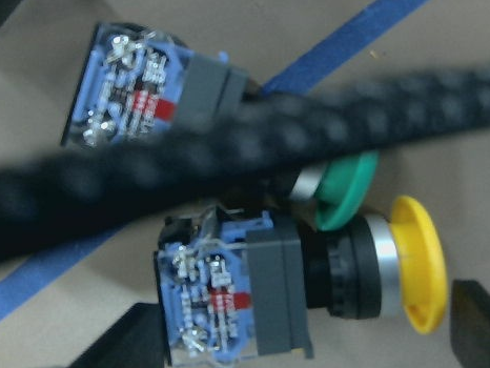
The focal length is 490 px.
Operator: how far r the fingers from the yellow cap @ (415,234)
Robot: 1.9 in.
